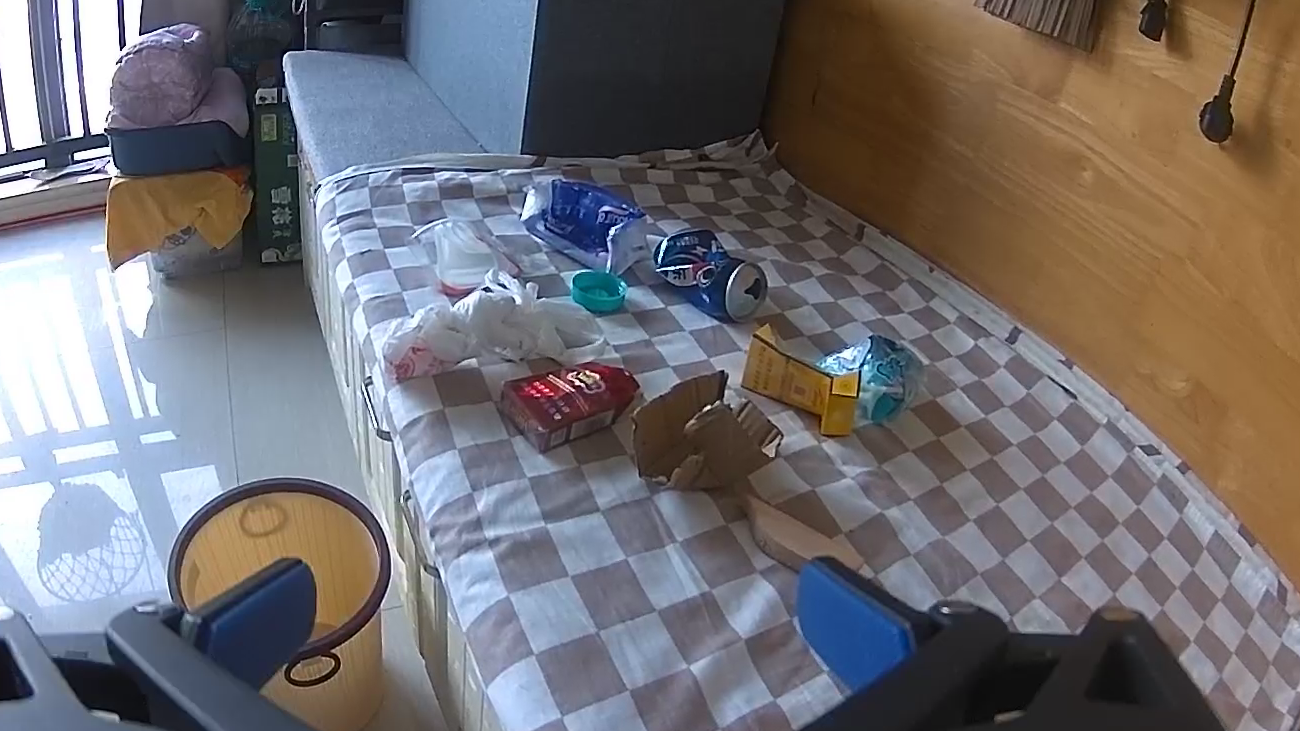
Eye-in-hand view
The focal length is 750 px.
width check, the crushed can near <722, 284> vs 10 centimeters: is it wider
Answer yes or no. no
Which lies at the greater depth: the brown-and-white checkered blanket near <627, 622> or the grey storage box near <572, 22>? the grey storage box
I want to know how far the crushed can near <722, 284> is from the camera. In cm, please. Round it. 64 centimeters
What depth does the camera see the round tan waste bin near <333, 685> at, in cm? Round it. 71 centimeters
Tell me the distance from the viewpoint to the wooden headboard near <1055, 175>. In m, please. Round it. 0.59 meters
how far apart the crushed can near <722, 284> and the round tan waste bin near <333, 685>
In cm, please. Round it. 56 centimeters
